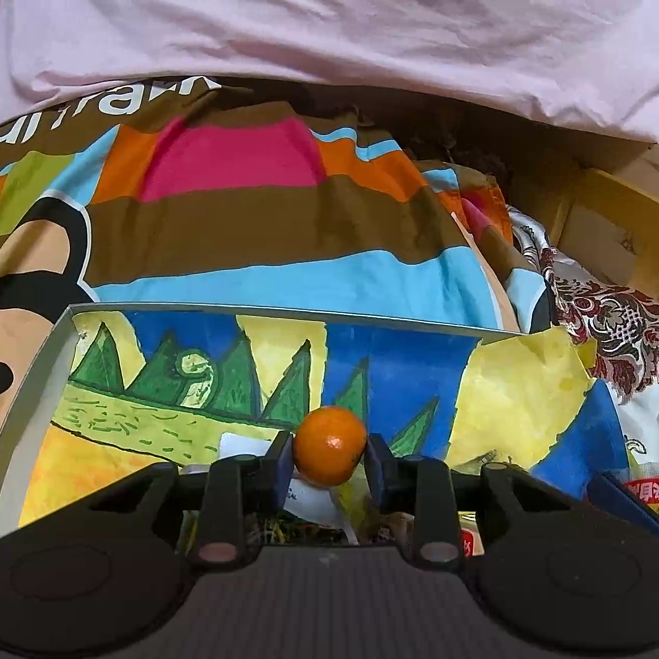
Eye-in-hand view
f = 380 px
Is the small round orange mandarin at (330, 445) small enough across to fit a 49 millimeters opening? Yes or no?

yes

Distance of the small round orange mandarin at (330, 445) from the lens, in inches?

5.2 inches

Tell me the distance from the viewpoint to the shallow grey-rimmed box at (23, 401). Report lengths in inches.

6.5 inches

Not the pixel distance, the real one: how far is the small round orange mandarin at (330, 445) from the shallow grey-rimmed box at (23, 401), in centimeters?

18.3 centimeters

